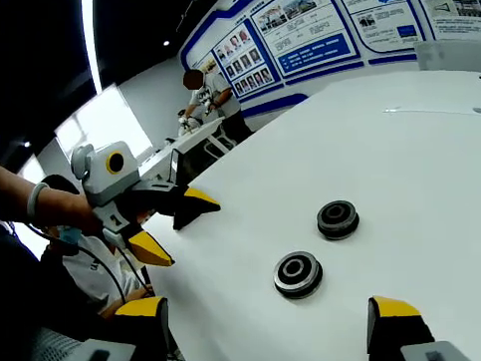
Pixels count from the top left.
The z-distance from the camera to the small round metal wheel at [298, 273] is 17.0 cm.
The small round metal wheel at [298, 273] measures 4.1 cm across.
